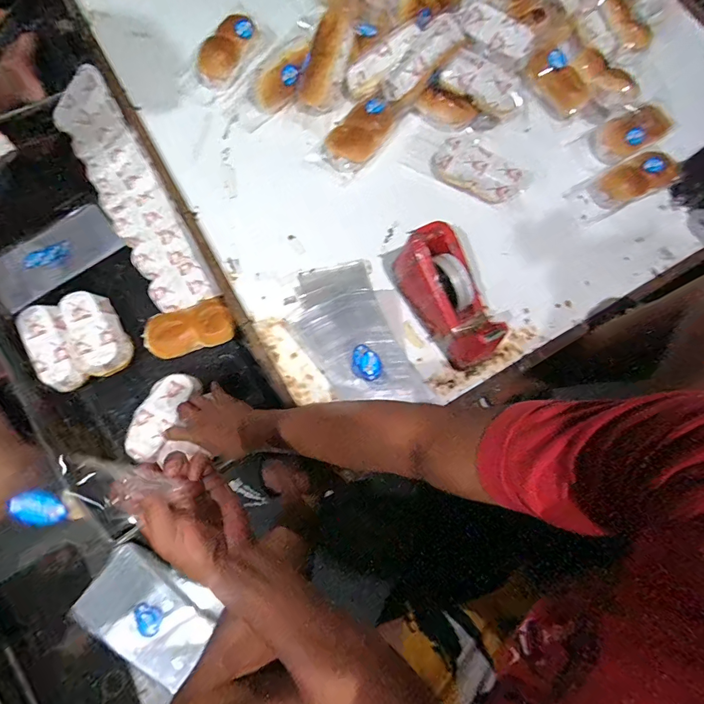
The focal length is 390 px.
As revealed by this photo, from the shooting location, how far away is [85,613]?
2.127 feet

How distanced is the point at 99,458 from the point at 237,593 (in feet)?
1.442

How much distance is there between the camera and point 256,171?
2.252ft

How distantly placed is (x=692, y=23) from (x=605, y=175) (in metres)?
0.498

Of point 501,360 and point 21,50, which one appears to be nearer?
point 501,360

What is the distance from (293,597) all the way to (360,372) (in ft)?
1.011

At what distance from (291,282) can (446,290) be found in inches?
9.53

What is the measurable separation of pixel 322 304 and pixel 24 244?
0.574 meters

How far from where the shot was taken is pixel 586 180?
71.6 cm

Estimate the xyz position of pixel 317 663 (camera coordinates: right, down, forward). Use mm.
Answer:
(-30, 273, 341)

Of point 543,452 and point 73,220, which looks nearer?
point 543,452

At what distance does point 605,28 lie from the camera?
0.819 meters

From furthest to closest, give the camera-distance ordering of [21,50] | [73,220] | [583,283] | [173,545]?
[21,50]
[73,220]
[583,283]
[173,545]

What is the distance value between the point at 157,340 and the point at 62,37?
3.417 ft

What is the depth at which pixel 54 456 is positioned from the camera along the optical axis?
59.4cm

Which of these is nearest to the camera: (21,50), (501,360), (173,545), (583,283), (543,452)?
(543,452)

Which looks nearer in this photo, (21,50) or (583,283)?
(583,283)

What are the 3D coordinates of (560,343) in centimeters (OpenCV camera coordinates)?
(34.0, -1.3, 63.4)

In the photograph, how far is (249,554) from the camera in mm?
355

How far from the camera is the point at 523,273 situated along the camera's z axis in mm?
722

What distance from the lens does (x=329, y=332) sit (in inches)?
23.78

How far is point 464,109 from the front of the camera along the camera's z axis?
71.0cm

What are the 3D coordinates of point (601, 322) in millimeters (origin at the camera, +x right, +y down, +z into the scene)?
(414, -50, 646)
